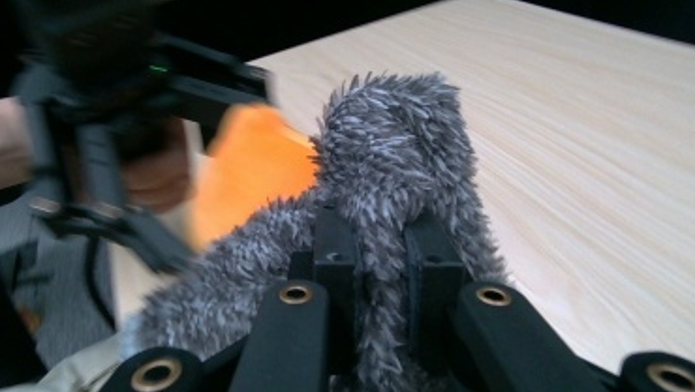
<question>Which of the orange toy near <254, 167> or the furry cloth near <393, 162> is the shorter distance from the camera?</question>
<answer>Looking at the orange toy near <254, 167> and the furry cloth near <393, 162>, what sits nearer the lens is the furry cloth.</answer>
<question>The point at <235, 241> is how far from the camera in inches? No need to be exact.</question>
<answer>The distance from the camera to the point at <235, 241> comes out to 4 inches.</answer>
<question>Can you tell me whether the point at <540, 107> or the point at <49, 194> is closer to the camera?</question>
<answer>When the point at <540, 107> and the point at <49, 194> are compared by distance to the camera, the closer is the point at <49, 194>.</answer>
<question>Find the depth of the point at <333, 214>. Report lengths in inches. No need to be exact.</question>
<answer>The distance from the camera to the point at <333, 214> comes out to 3 inches.</answer>
<question>Please report the distance between the lens and the point at <111, 128>. Report lengths in inches. No need to be exact.</question>
<answer>Seen from the camera, the point at <111, 128> lies at a depth of 7 inches.</answer>
<question>Looking at this photo, is the point at <139, 218> or the point at <218, 113> farther from where the picture was taken?</question>
<answer>Depth comparison of the point at <139, 218> and the point at <218, 113>: the farther is the point at <218, 113>.</answer>
<question>dist the furry cloth near <393, 162> to the orange toy near <254, 167> in inches? No need to be exact.</question>
<answer>Taking depth into account, the furry cloth near <393, 162> and the orange toy near <254, 167> are 2 inches apart.</answer>
